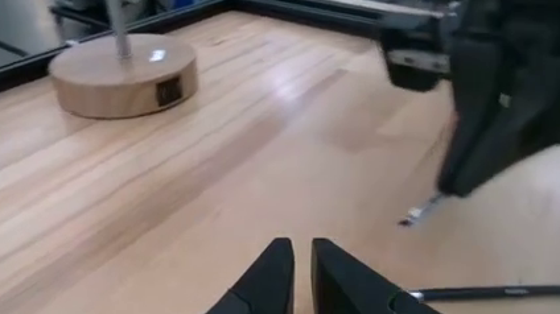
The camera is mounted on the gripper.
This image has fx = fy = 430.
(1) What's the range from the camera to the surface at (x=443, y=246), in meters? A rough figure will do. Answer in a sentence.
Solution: From where the picture was taken, the surface at (x=443, y=246) is about 0.26 meters away.
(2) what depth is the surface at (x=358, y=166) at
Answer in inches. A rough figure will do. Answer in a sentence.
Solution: The surface at (x=358, y=166) sits 13 inches from the camera.
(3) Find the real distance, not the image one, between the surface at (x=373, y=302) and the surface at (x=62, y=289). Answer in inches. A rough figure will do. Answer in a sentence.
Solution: A string stretched from the surface at (x=373, y=302) to the surface at (x=62, y=289) would measure 8 inches.
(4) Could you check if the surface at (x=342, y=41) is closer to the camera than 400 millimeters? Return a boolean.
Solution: False
